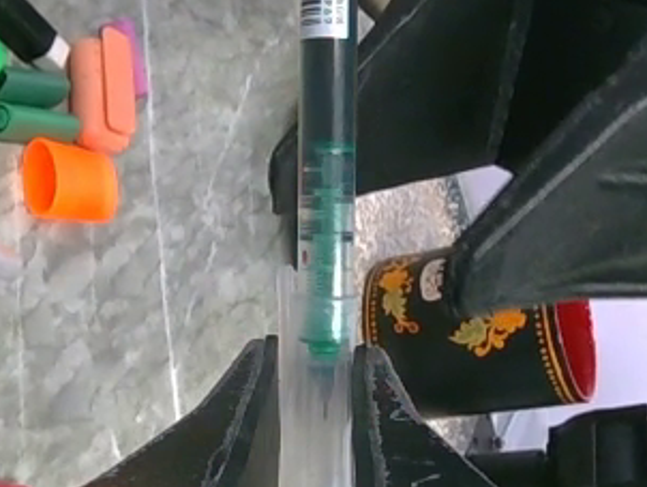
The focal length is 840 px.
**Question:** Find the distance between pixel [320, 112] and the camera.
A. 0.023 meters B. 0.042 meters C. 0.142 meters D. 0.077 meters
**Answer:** C. 0.142 meters

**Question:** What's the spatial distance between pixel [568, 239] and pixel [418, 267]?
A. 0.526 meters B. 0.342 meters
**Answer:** B. 0.342 meters

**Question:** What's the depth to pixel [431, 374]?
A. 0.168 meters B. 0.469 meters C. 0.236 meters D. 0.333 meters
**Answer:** B. 0.469 meters

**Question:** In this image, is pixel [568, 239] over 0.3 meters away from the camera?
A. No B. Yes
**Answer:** A. No

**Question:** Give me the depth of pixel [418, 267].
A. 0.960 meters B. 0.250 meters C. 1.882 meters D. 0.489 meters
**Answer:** D. 0.489 meters

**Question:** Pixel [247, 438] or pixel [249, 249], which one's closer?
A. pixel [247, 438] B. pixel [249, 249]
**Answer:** A. pixel [247, 438]

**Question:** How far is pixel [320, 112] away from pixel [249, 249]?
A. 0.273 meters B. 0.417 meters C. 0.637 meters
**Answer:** A. 0.273 meters

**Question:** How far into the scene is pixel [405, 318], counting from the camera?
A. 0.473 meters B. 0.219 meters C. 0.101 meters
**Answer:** A. 0.473 meters

